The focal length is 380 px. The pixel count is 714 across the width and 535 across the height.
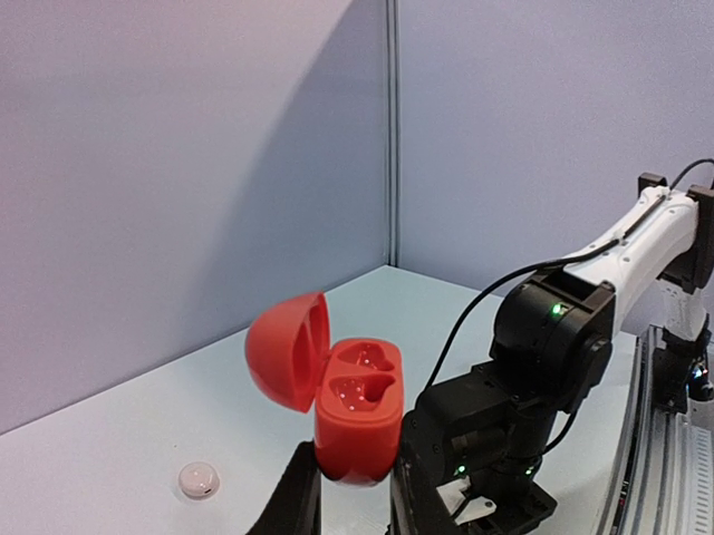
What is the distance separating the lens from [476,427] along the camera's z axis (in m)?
0.217

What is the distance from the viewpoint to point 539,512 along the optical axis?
24.7 centimetres

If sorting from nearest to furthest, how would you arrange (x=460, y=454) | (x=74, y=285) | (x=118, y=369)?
(x=460, y=454)
(x=74, y=285)
(x=118, y=369)

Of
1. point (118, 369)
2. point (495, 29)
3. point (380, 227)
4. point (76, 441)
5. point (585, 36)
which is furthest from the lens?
point (380, 227)

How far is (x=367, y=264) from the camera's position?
1.052 m

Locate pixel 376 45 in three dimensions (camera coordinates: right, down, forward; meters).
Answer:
(0.058, -0.563, 0.876)

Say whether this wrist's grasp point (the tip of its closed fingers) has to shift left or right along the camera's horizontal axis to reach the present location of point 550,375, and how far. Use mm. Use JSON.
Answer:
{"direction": "right", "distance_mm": 128}

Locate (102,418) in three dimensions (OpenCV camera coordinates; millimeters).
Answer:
(-397, 246, 475)

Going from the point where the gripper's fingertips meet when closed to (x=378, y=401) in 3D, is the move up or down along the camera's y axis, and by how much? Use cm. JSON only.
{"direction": "up", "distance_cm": 2.1}

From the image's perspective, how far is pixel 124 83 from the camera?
0.467 m

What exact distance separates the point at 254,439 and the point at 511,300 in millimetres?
394

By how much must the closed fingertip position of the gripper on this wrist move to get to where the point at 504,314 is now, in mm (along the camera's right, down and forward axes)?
(107, -15, 163)

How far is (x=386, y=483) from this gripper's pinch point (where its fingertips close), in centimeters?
37.9

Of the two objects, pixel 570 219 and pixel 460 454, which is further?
pixel 570 219

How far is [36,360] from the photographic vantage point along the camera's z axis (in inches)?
17.37

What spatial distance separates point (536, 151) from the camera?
2.545 ft

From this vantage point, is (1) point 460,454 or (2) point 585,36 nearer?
(1) point 460,454

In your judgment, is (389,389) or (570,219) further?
(570,219)

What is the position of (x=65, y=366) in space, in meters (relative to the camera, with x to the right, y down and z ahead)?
(-0.473, 0.170, 0.484)

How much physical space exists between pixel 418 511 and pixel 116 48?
2.128 ft

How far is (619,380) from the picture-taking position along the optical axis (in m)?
0.536

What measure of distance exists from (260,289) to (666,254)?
707 mm

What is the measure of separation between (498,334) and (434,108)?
2.600 feet

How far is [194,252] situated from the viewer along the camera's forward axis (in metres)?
0.644

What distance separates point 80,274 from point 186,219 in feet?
0.687

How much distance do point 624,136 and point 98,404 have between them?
1121mm

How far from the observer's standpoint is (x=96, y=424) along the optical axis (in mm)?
462
